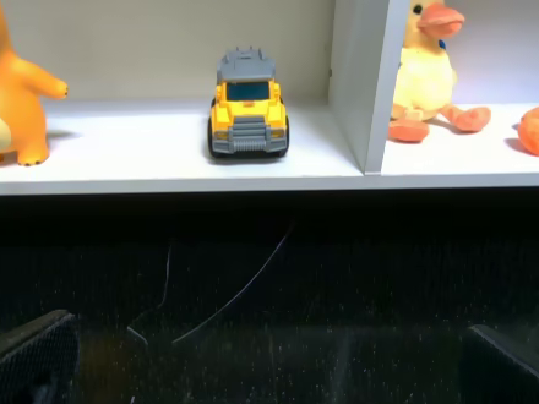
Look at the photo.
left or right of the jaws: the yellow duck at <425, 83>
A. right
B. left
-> A
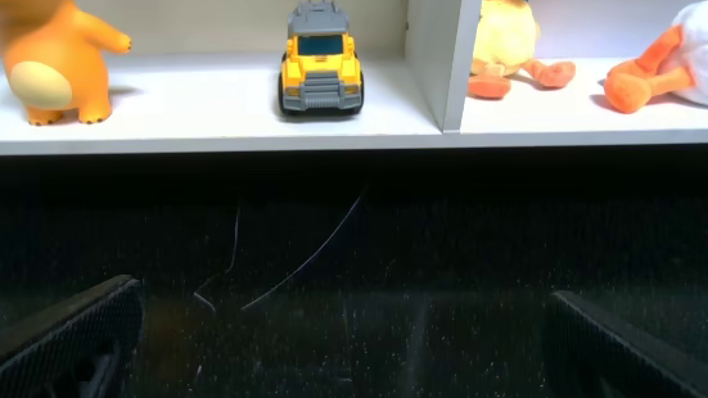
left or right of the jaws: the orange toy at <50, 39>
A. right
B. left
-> B
